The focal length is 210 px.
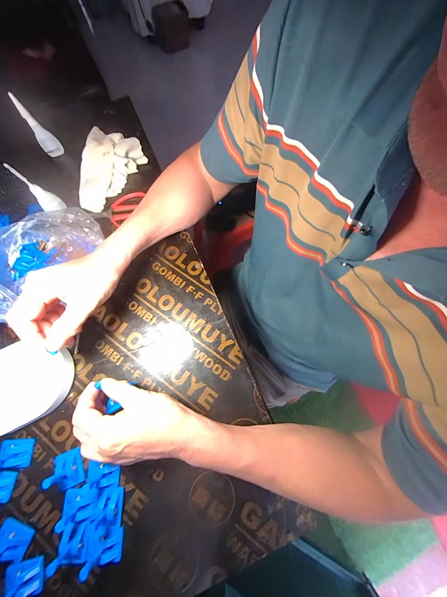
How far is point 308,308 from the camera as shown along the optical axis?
0.351 meters

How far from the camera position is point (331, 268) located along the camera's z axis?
0.271 metres

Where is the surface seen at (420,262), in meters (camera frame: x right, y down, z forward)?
(0.167, -0.031, 0.177)

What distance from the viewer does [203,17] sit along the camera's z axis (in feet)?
5.573

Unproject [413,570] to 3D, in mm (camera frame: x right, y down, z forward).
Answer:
(887, 1269, 970)

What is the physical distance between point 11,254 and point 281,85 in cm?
48.0

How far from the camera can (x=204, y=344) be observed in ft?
1.148

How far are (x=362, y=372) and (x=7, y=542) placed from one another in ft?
1.715

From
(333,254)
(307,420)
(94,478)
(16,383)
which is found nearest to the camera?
(333,254)

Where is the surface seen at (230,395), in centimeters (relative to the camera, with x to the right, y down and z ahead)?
(1.1, 15.2, 32.7)

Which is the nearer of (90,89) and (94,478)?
(94,478)

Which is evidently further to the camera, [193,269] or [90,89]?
[90,89]

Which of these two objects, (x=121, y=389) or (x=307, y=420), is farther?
(x=307, y=420)

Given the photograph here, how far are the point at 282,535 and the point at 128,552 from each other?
0.674ft

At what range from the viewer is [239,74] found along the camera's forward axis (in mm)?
230

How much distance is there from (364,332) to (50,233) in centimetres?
54.6

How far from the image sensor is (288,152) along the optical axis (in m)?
0.237

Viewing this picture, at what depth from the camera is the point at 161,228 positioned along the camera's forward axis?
349 millimetres

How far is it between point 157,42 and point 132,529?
2664 millimetres

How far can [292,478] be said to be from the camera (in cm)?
24.2

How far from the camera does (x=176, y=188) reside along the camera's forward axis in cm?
35.8

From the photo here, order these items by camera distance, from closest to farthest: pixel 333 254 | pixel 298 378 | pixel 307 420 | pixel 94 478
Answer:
pixel 333 254
pixel 94 478
pixel 298 378
pixel 307 420

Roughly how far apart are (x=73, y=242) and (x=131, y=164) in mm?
201
